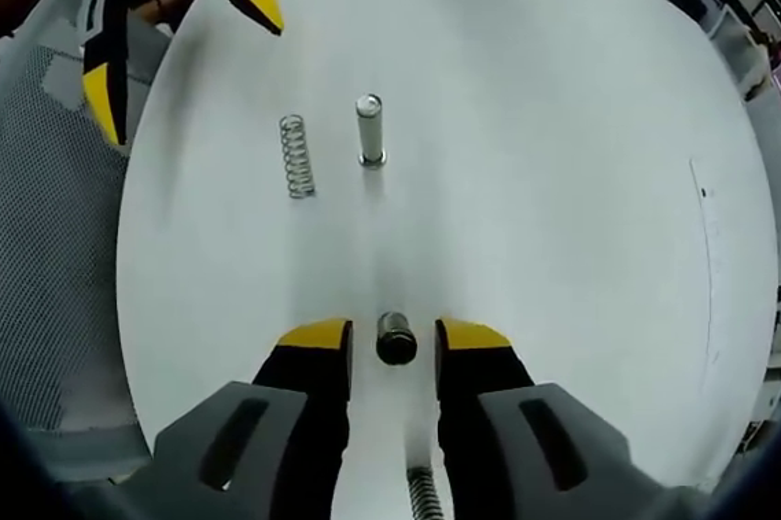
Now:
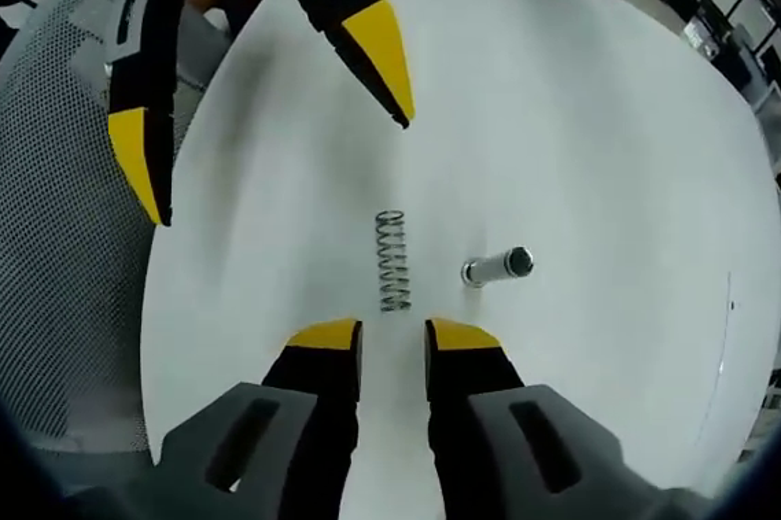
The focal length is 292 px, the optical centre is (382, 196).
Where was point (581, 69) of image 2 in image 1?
out of view
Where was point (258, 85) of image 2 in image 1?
[194, 63]
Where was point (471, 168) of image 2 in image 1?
[363, 79]
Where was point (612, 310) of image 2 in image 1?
[539, 185]
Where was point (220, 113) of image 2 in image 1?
[167, 90]
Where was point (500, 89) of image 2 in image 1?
[389, 20]
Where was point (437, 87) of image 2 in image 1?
[332, 29]
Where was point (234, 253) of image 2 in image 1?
[181, 186]
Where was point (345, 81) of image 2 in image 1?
[259, 42]
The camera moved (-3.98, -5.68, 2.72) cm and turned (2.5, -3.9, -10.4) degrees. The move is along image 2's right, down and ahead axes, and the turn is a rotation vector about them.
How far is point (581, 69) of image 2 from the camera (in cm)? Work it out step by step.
In image 1: out of view, so can't triangulate
Depth by eye ≈ 20.8 cm
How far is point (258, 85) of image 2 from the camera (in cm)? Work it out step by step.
In image 1: (194, 63)
Lens distortion: too large to triangulate
Depth by eye ≈ 19.4 cm
